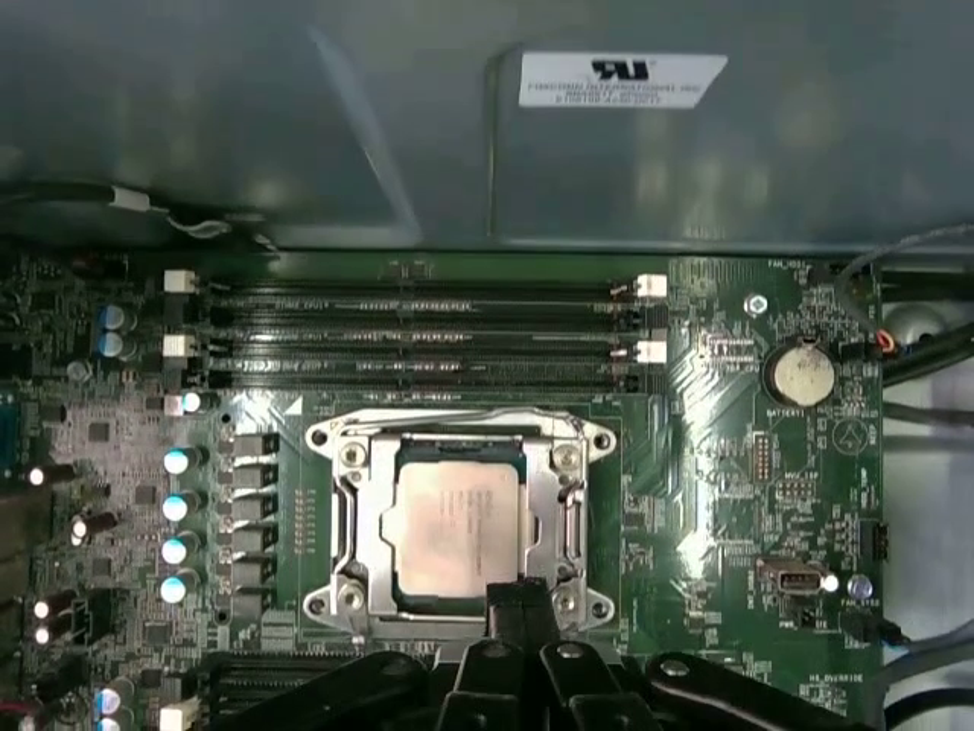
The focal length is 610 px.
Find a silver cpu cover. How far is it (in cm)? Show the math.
Location: (454, 501)
Endpoints: (332, 523), (586, 523)
Size in pixels = 586 - 332 = 254 px
True size ~ 8.3 cm
Depth = focal length * true size / size in pixels = 610 * 8.3 / 254 = 19.9 cm
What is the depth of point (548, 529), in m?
0.19
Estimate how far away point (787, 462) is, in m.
0.20
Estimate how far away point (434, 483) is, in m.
0.19
